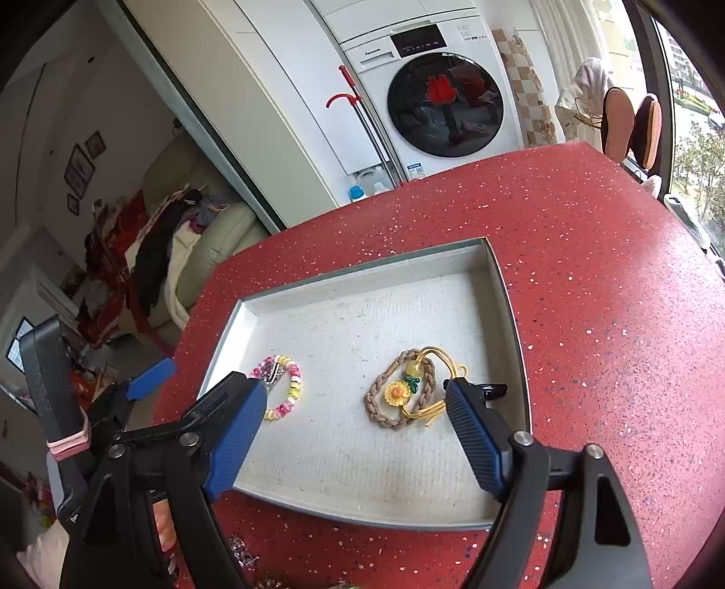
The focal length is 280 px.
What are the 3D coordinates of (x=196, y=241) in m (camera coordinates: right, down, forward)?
(-0.651, -0.283, 0.998)

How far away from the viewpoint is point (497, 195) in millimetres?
287

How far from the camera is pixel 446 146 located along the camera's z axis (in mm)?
1007

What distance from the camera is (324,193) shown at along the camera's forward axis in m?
1.009

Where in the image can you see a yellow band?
(435, 363)

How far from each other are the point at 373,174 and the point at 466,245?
1167 mm

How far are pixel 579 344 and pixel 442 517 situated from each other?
15.1 centimetres

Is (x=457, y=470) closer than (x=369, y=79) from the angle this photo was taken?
Yes

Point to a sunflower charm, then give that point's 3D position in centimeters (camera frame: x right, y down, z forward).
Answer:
(398, 392), at (3.0, 5.7, 18.5)

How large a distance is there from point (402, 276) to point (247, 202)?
1080mm

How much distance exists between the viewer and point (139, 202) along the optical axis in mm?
1653

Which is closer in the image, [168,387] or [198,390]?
[198,390]

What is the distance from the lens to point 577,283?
178 mm

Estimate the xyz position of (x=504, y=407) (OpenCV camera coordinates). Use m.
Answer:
(0.097, 0.063, 0.154)

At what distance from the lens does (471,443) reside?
0.266ft

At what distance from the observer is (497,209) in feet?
0.900

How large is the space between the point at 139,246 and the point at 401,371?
1.287m

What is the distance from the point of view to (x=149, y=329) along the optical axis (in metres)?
1.102

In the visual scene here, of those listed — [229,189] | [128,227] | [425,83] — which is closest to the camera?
[425,83]
